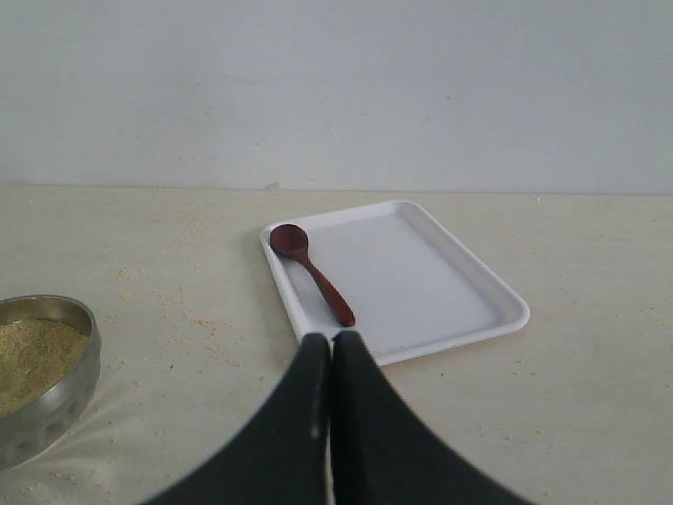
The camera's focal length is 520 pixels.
Operator: So how far away from us is point (174, 180) in this picture?
Robot: Around 74 centimeters
Operator: distance point (462, 356) and point (267, 472)
Robot: Around 37 centimeters
Operator: Which has the lower depth value, point (66, 86) or point (614, 242)?
Robot: Point (614, 242)
Operator: Estimate how far from the lens point (274, 444) is.
Robot: Around 7 centimeters
Operator: How far is point (274, 444) from point (66, 86)?
Robot: Around 74 centimeters
Operator: I want to know how far point (462, 356) is from the camera.
Robot: Around 41 centimeters
Operator: What's the range from the camera to point (129, 175)?
Robot: Around 75 centimeters
